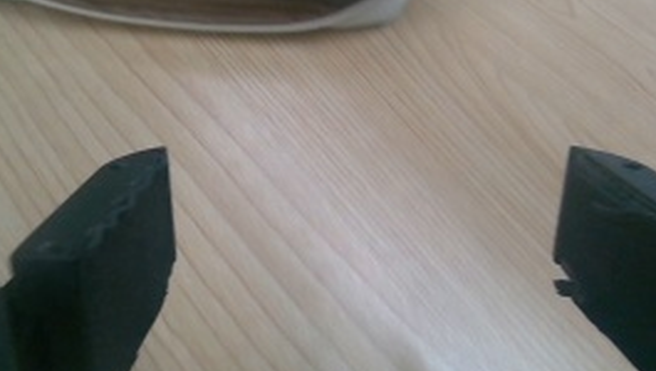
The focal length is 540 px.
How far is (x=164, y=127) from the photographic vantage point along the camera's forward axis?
20.4 centimetres

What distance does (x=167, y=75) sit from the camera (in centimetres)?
21.5

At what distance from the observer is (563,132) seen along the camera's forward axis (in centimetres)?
20.5

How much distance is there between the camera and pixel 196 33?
0.23 m

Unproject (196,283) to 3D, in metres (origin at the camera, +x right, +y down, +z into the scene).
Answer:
(-0.043, 0.032, 0.177)

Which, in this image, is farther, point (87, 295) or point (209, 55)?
point (209, 55)

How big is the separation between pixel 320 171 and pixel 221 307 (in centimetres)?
5.8

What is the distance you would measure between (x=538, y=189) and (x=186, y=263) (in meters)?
0.12

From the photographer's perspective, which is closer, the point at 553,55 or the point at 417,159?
the point at 417,159

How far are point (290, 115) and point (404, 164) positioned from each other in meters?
0.05

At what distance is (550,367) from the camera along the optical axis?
0.17 meters

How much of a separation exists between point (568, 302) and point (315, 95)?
4.54 inches

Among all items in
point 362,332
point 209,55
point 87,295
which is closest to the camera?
point 87,295

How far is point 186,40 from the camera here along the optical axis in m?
0.22

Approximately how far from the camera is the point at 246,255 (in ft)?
0.60

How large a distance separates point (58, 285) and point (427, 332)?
129 millimetres

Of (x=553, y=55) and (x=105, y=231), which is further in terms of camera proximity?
(x=553, y=55)

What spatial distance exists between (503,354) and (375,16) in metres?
0.14

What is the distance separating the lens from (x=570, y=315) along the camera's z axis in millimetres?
175

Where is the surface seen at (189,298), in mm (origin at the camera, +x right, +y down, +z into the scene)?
(-45, 36, 175)

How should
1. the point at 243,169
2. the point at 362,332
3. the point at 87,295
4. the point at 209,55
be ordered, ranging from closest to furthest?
1. the point at 87,295
2. the point at 362,332
3. the point at 243,169
4. the point at 209,55

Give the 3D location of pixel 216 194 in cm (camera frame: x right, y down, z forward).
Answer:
(-4.0, 0.3, 19.2)

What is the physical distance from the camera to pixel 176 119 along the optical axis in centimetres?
20.5
